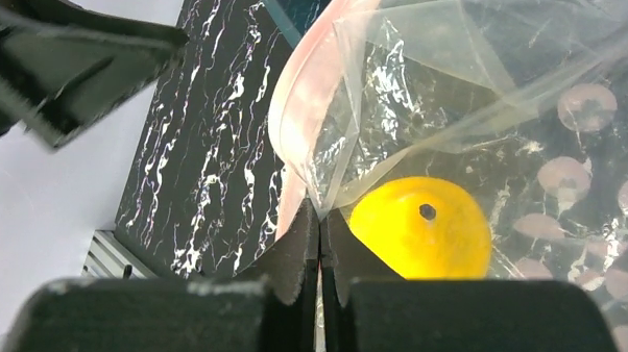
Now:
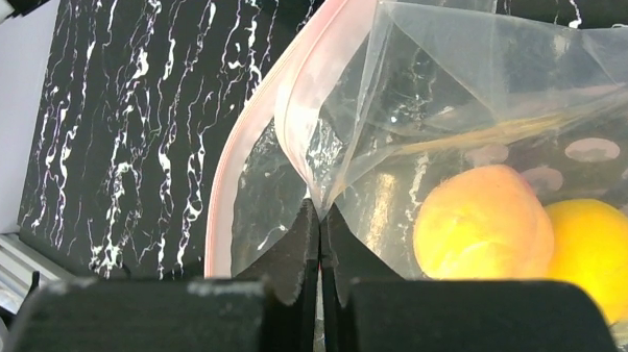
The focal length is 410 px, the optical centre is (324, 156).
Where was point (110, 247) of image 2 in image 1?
[191, 251]
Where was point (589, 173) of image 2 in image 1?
out of view
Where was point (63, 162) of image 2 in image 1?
[159, 171]
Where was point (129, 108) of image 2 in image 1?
[223, 126]
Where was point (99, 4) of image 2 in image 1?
[207, 34]
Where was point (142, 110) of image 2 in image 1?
[234, 129]
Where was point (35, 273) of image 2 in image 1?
[128, 267]
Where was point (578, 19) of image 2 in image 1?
out of view
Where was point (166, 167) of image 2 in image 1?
[250, 181]
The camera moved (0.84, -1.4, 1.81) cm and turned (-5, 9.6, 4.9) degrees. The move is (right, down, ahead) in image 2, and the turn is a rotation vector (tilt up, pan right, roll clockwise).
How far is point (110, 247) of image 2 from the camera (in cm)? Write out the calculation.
Same point in image 1: (191, 251)
Lens distortion: small
Without the rotation = (191, 251) rotated by (5, -9.6, -4.9) degrees = (121, 234)
Shift in y = 234 - 247 = -13 px
Pixels from centre = 234 - 156 = 78 px
Depth = (focal length · move down - pixels from centre · move ahead) / shift = (410 · (-1.4) - 78 · 1.81) / (-13) = (-574 - 141.18) / (-13) = -715.18 / (-13) = 55.0 cm
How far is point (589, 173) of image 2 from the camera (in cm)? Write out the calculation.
Same point in image 1: out of view, so can't triangulate
Estimated depth ≈ 31.5 cm
